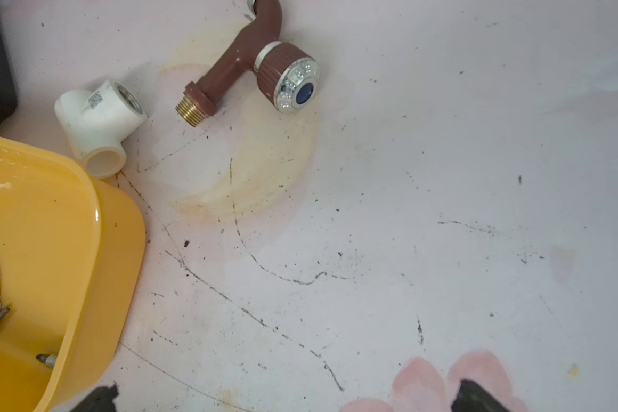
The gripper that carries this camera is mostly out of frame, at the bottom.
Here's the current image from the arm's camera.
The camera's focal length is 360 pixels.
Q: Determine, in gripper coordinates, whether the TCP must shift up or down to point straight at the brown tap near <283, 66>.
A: To aim directly at the brown tap near <283, 66>, the end effector must shift, in its own frame, up.
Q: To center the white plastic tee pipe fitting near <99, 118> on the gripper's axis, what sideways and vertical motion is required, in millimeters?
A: You'd move 135 millimeters to the left and 20 millimeters up.
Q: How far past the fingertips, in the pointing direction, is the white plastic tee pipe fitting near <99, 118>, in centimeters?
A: 19.5 centimeters forward.
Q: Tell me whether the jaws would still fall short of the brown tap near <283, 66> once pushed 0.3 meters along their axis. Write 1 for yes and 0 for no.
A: 0
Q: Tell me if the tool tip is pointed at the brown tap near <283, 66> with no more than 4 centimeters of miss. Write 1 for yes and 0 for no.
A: 0
